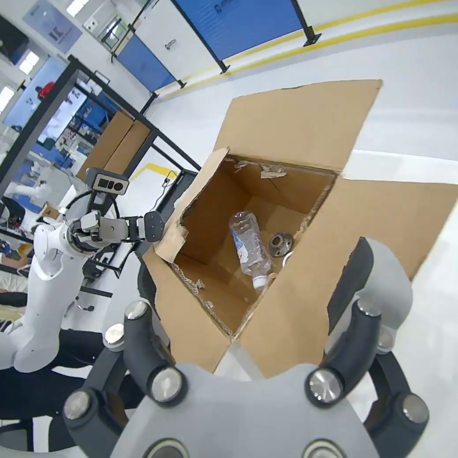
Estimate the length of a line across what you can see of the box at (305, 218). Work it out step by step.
Actual size: about 32.2 cm
Endpoints: (236, 341), (373, 100)
Size in pixels = sqrt((373 - 236)^2 + (341 - 100)^2) = 277 px
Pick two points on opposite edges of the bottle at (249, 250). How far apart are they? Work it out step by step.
Actual size: about 5.8 cm
Endpoints: (237, 254), (264, 246)
Size in pixels = sqrt((264 - 237)^2 + (254 - 246)^2) = 28 px
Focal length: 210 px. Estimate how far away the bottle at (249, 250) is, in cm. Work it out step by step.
Depth = focal length * actual size / size in pixels = 210 * 5.8 / 28 = 43.5 cm
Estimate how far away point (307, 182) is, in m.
0.32
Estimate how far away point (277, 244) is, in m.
0.45
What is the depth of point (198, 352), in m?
0.26
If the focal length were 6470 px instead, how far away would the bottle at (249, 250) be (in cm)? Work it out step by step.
Depth = focal length * actual size / size in pixels = 6470 * 5.8 / 28 = 1340.2 cm
